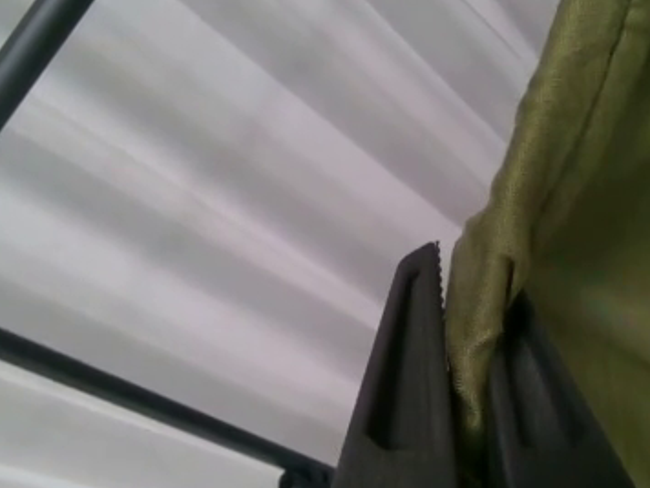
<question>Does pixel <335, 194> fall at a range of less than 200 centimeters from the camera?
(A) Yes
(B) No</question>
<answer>(A)</answer>
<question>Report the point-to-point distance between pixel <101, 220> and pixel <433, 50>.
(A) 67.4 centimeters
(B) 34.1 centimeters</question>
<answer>(A)</answer>
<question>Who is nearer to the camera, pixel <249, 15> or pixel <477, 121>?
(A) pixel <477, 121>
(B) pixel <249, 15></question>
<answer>(B)</answer>
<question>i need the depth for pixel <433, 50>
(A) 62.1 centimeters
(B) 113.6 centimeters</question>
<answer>(B)</answer>
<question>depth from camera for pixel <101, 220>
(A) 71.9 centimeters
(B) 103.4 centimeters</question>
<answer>(B)</answer>
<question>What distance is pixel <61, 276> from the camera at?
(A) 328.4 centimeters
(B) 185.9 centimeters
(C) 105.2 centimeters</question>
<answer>(C)</answer>
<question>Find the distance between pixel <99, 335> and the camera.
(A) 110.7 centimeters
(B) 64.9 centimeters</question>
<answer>(A)</answer>
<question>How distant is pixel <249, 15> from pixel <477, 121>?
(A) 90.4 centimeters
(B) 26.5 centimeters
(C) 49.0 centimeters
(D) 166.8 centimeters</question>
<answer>(C)</answer>
